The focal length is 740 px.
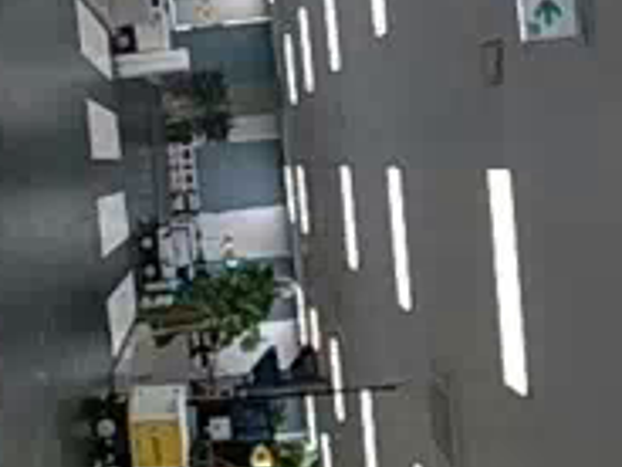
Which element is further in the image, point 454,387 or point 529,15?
point 454,387

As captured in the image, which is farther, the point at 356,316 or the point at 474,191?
the point at 356,316

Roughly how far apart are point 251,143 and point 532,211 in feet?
27.89

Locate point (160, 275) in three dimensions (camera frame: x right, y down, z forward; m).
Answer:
(-1.985, 0.549, 9.455)

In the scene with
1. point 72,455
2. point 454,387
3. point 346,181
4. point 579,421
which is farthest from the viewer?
point 346,181

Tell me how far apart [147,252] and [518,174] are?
6596 mm

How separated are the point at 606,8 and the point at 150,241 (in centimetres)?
794.2

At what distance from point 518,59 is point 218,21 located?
8515 mm

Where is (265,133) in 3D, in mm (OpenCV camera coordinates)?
(-792, -1652, 12088)

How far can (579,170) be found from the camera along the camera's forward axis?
3.42 m

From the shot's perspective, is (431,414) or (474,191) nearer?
(474,191)

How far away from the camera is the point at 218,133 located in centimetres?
1198.3

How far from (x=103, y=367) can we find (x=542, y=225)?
3.81 m

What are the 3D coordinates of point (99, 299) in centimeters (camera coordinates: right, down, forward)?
(-184.9, 57.5, 623.2)

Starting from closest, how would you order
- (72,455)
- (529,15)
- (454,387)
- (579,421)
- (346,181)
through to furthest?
(529,15) < (579,421) < (72,455) < (454,387) < (346,181)

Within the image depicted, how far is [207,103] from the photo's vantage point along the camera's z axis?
38.757ft

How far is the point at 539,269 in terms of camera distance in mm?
3962

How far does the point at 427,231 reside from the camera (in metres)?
5.86

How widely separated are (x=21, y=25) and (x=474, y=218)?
122.06 inches

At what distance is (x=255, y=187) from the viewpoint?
12.17m

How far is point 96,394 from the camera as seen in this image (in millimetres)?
5726

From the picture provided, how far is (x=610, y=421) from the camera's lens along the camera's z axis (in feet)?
11.28

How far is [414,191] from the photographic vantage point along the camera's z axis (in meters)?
6.18
